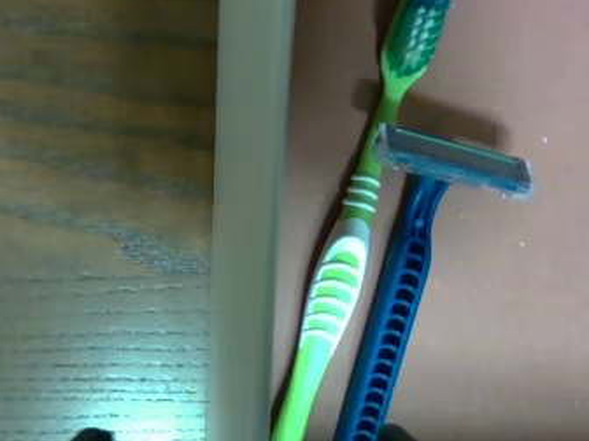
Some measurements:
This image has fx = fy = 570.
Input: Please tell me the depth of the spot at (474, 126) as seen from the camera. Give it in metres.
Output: Around 0.17 m.
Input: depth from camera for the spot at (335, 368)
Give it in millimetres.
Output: Around 169 mm.
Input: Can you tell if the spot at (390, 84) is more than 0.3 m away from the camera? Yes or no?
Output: No.
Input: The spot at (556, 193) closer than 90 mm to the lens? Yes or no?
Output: No.
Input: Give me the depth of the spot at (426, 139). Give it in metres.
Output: Around 0.16 m.
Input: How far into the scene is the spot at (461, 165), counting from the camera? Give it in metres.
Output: Around 0.16 m.
